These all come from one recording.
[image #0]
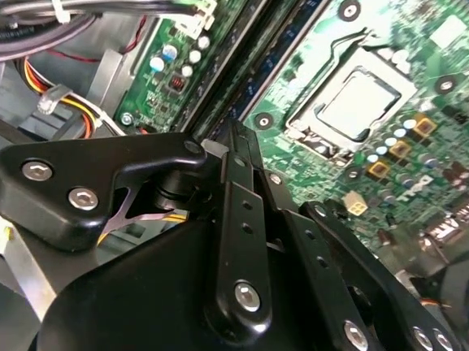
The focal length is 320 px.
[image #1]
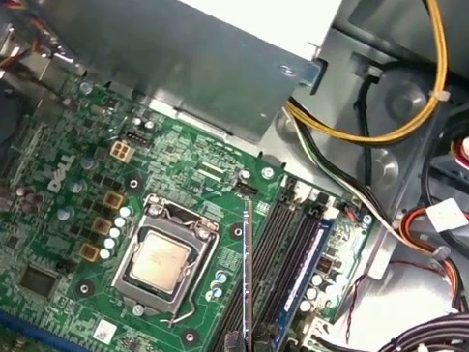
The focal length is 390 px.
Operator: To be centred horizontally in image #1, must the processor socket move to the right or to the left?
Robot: Right
